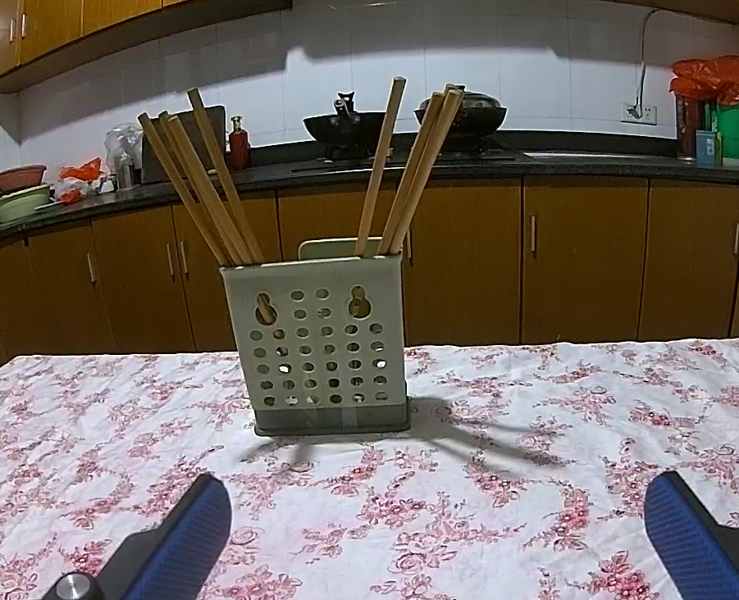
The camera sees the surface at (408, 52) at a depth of 6.3 ft.
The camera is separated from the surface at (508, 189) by 4.8 ft.
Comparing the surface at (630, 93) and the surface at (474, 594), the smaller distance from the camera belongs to the surface at (474, 594).
